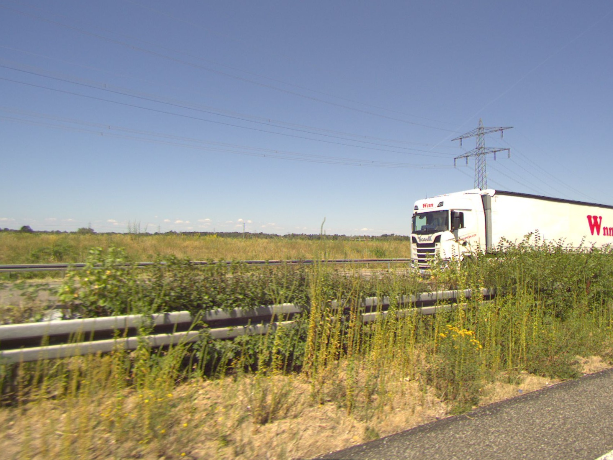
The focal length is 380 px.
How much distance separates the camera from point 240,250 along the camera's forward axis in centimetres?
2646

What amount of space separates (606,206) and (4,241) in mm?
35245

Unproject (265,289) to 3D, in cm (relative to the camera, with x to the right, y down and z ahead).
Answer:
(-42, 58, 391)

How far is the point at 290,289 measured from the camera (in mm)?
4259

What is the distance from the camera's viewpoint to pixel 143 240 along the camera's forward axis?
2504 cm

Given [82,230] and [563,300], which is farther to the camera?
[82,230]

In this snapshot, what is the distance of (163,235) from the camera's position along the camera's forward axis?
86.5 ft

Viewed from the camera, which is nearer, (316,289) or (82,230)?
(316,289)

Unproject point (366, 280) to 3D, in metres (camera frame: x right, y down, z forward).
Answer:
(0.77, 0.62, 4.79)

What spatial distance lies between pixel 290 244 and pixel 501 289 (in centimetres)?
2385

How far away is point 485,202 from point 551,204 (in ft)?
18.1

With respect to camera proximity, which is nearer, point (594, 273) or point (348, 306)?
point (348, 306)

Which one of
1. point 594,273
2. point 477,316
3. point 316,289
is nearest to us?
point 316,289

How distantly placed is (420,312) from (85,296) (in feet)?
12.2

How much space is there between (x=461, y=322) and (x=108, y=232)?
23.9 meters

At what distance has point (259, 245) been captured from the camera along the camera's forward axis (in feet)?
91.6

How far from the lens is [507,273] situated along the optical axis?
577 cm

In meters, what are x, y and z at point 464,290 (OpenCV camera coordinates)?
(2.27, 0.83, 5.26)

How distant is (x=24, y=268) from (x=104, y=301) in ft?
65.7

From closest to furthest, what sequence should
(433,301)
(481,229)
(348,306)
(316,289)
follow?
(316,289), (348,306), (433,301), (481,229)

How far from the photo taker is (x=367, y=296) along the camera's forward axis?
4.54 meters

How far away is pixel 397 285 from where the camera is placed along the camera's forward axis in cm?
447

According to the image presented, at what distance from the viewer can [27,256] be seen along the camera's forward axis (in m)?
20.7
